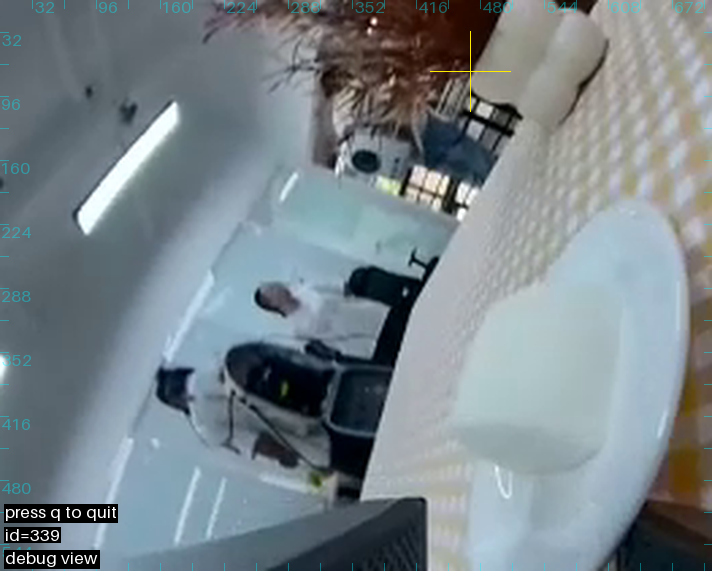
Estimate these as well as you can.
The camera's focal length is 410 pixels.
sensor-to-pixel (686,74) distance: 0.13 meters.
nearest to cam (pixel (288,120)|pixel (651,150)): Pixel (651,150).
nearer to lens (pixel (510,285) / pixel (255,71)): Pixel (510,285).
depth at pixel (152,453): 3.15 meters.
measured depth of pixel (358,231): 4.26 meters.
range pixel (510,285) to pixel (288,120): 4.42 meters.
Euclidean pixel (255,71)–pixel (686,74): 4.36 meters.
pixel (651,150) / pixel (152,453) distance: 3.71 meters.
